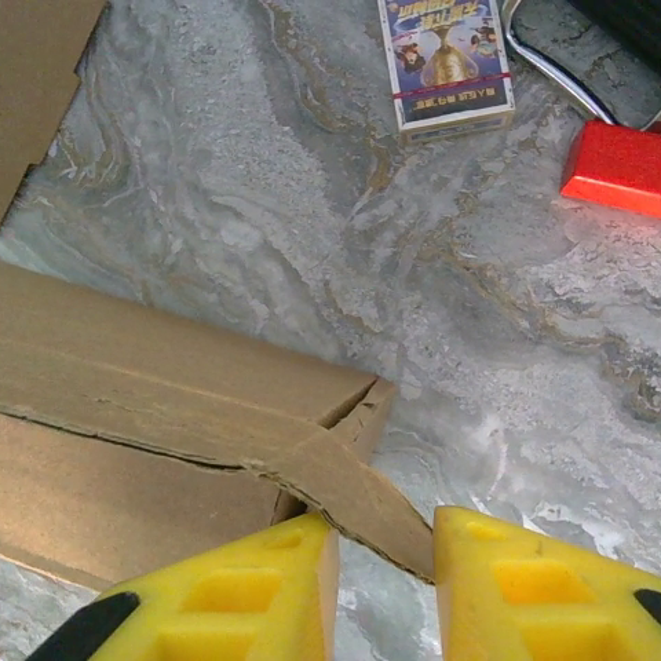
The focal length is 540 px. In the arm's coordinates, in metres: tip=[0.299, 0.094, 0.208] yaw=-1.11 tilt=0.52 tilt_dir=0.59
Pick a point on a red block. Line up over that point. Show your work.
Red block: pixel (634, 168)
Where the gripper would land: (410, 426)
Offset right in the picture ≈ 0.109 m
Offset up in the picture ≈ 0.122 m
Picture right, in the arm's axes = (cos(yaw), sin(yaw)) = (cos(-1.11), sin(-1.11)) = (0.445, -0.896)
Picture up, in the arm's axes = (-sin(yaw), cos(yaw)) = (0.896, 0.445)
Move = offset right · picture right + offset up · picture up = 0.109 · (0.445, -0.896) + 0.122 · (0.896, 0.445) = (0.158, -0.043) m
Target = tip + move = (0.299, 0.094) + (0.158, -0.043) = (0.457, 0.051) m
Distance to move = √(0.158² + (-0.043)²) = 0.164 m
Lined up to begin with (within 0.02 m)? 0.164 ≥ 0.02, so no
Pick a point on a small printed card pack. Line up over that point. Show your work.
Small printed card pack: pixel (448, 62)
Where the gripper would land: (410, 426)
Offset right in the picture ≈ 0.024 m
Offset up in the picture ≈ 0.186 m
Picture right, in the arm's axes = (cos(yaw), sin(yaw)) = (cos(-1.11), sin(-1.11)) = (0.445, -0.896)
Picture up, in the arm's axes = (-sin(yaw), cos(yaw)) = (0.896, 0.445)
Move = offset right · picture right + offset up · picture up = 0.024 · (0.445, -0.896) + 0.186 · (0.896, 0.445) = (0.177, 0.061) m
Target = tip + move = (0.299, 0.094) + (0.177, 0.061) = (0.476, 0.155) m
Distance to move = √(0.177² + 0.061²) = 0.187 m
Lined up to begin with (within 0.02 m)? 0.187 ≥ 0.02, so no
